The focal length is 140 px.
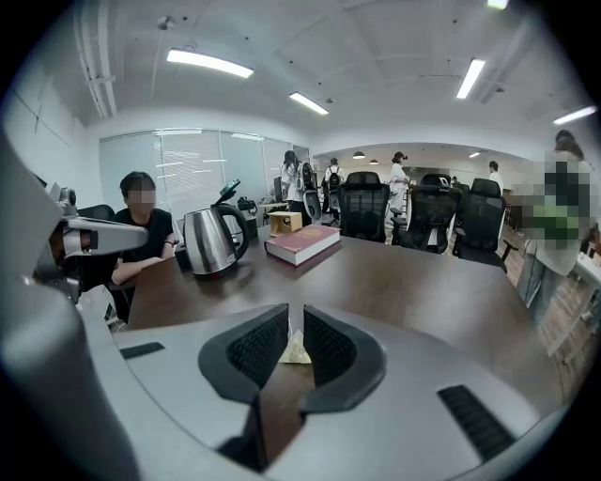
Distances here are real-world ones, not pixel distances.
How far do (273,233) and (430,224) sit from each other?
53.13 inches

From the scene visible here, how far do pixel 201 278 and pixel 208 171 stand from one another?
2.772m

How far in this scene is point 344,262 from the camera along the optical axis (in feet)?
1.406

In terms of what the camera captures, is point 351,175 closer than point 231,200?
Yes

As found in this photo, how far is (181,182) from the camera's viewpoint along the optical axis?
198.6 cm

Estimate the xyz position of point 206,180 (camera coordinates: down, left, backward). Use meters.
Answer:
(-1.062, 1.755, -2.314)

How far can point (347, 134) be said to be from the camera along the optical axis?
140.50 inches

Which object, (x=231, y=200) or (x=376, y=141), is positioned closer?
(x=231, y=200)

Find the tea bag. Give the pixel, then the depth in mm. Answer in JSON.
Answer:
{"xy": [296, 350], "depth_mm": 182}

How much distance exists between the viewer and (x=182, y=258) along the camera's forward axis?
17.38 inches

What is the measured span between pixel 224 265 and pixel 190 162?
2.765 m

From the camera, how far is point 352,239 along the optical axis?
60.7cm

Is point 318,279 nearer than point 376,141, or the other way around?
point 318,279

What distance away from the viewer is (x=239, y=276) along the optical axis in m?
0.396

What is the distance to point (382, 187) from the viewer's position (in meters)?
1.205

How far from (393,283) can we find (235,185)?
0.509m

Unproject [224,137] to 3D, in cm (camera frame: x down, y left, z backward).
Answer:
(-204.1, 151.8, -237.8)

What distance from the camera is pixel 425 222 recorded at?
1027 mm
